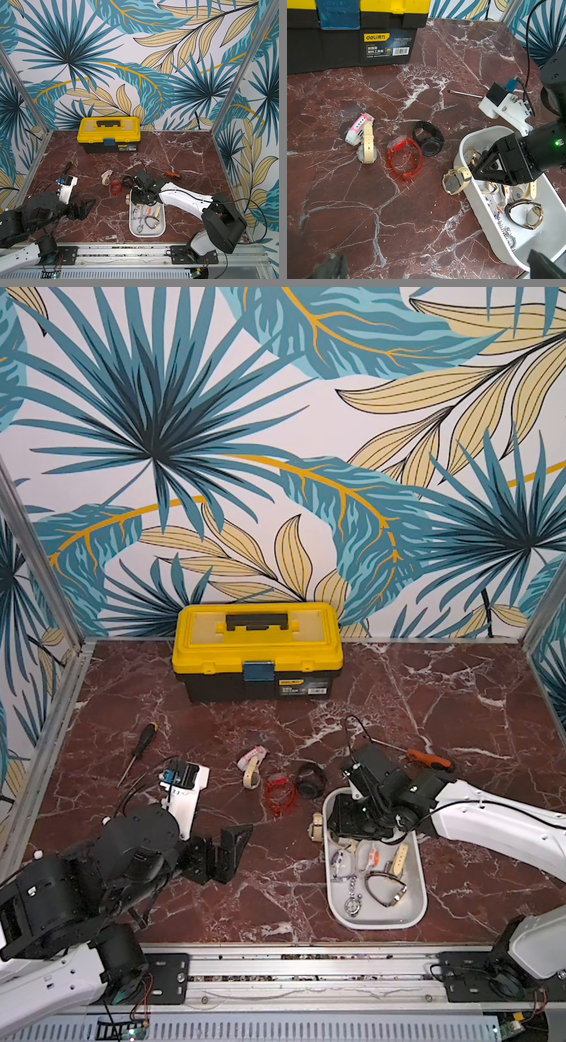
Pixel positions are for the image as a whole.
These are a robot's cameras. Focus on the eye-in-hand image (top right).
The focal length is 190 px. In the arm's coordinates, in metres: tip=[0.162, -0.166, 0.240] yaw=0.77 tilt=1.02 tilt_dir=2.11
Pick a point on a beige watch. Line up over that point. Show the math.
Beige watch: pixel (367, 145)
Spot straight below the gripper: (385, 265)
Offset right in the picture: about -0.053 m
Offset up in the picture: about 0.154 m
Picture right, in the arm's axes = (cos(yaw), sin(yaw)) = (cos(0.77), sin(0.77)) = (0.718, 0.696)
Picture up, in the arm's axes = (-sin(yaw), cos(yaw)) = (-0.696, 0.718)
Move = offset right * picture right + offset up * picture up = -0.053 * (0.718, 0.696) + 0.154 * (-0.696, 0.718) = (-0.145, 0.074) m
Goal = tip + move = (0.162, -0.166) + (-0.145, 0.074) = (0.017, -0.092) m
Length of the move = sqrt((-0.145)^2 + 0.074^2) = 0.163 m
Already lined up (within 0.02 m)? 0.163 >= 0.02, so no
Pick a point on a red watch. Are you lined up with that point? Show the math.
Red watch: pixel (405, 158)
Spot straight below the gripper: (385, 265)
Offset right in the picture: about 0.018 m
Offset up in the picture: about 0.175 m
Picture right, in the arm's axes = (cos(yaw), sin(yaw)) = (cos(0.77), sin(0.77)) = (0.718, 0.696)
Picture up, in the arm's axes = (-sin(yaw), cos(yaw)) = (-0.696, 0.718)
Move = offset right * picture right + offset up * picture up = 0.018 * (0.718, 0.696) + 0.175 * (-0.696, 0.718) = (-0.109, 0.138) m
Goal = tip + move = (0.162, -0.166) + (-0.109, 0.138) = (0.053, -0.028) m
Length of the move = sqrt((-0.109)^2 + 0.138^2) = 0.176 m
Lined up (within 0.02 m)? 0.176 >= 0.02, so no
